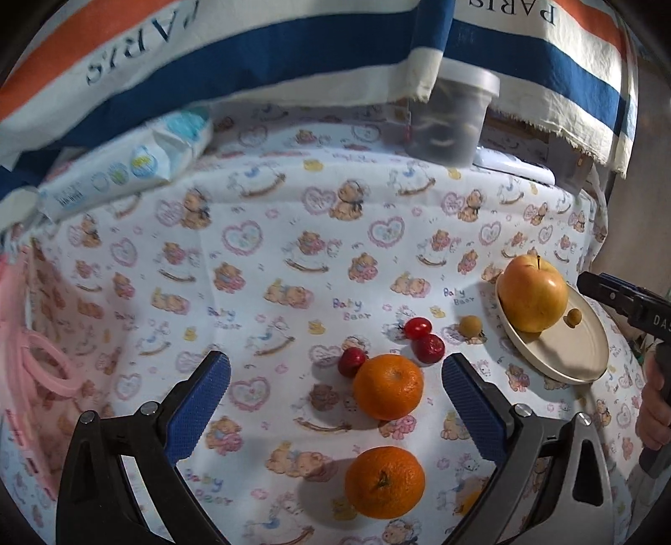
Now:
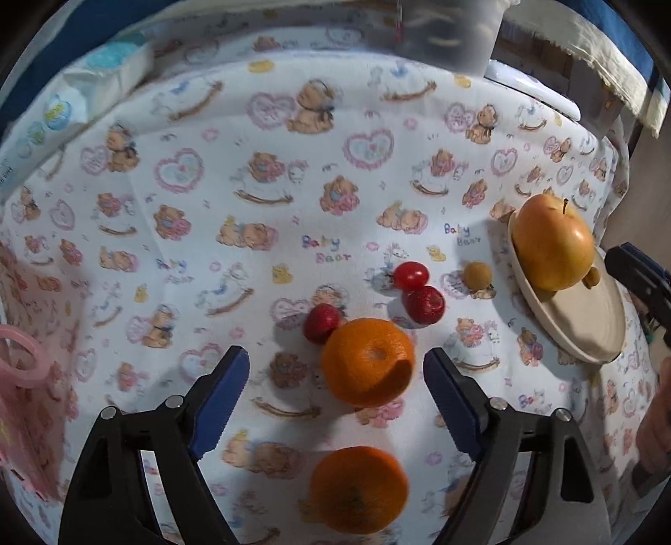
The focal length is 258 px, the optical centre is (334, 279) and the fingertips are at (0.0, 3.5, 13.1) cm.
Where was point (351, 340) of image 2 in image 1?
[376, 366]
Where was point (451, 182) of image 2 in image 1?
[448, 255]
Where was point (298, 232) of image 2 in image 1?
[330, 295]
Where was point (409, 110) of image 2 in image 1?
[416, 201]
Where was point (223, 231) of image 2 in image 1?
[270, 290]
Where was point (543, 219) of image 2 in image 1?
[520, 275]
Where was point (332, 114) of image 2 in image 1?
[362, 206]
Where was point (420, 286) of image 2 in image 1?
[425, 334]
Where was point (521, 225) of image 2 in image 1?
[503, 282]
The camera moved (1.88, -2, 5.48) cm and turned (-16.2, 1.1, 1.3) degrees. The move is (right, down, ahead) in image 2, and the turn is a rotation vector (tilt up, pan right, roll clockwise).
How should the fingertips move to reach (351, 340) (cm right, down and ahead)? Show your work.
Same point in image 1: (376, 366)
Lens distortion: too large to triangulate
Estimated depth ≈ 12.6 cm
Right of the camera = (x - centre x) × depth / focal length = (351 - 334) × 12.6 / 258 = 0.8 cm
Down from the camera = (y - centre y) × depth / focal length = (340 - 279) × 12.6 / 258 = 3.0 cm
Offset = (right, down, depth) - fingertips = (0.8, 3.0, 12.6) - (0.0, 3.5, 13.1) = (0.8, -0.5, -0.5) cm
Between the fingers? yes
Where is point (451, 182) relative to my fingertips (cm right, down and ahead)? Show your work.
Same point in image 1: (448, 255)
Lens distortion: too large to triangulate
Estimated depth ≈ 19.2 cm
Right of the camera ≈ 9.9 cm
Down from the camera ≈ -8.2 cm
Offset = (right, down, depth) - fingertips = (9.9, -8.2, 19.2) - (0.0, 3.5, 13.1) = (9.9, -11.7, 6.1) cm
Between the fingers? no
